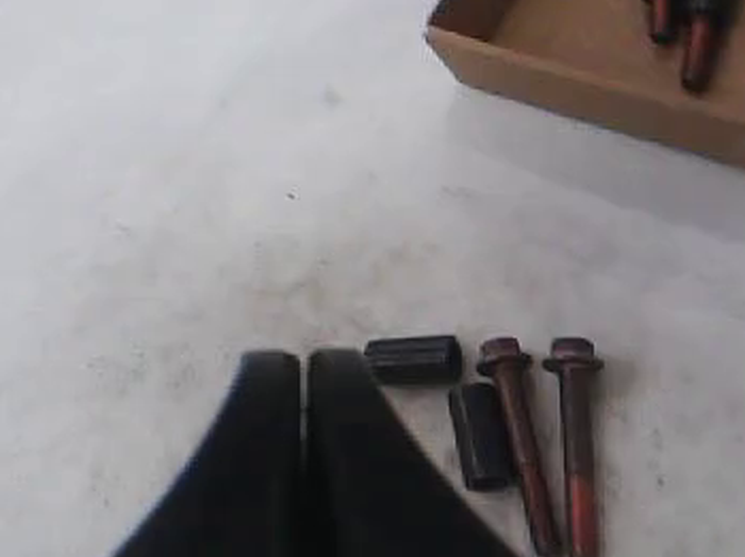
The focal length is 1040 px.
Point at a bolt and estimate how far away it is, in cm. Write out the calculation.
Pixel: (505, 364)
Edges: (500, 338), (533, 546)
Apparent span = √((533 - 500)² + (546 - 338)²) = 211 px
Real span ≈ 6.9 cm
Depth = focal length · real span / apparent span = 1040 · 6.9 / 211 = 34.0 cm
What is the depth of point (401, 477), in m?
0.088
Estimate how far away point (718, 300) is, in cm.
36.7
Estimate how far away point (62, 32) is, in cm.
63.3
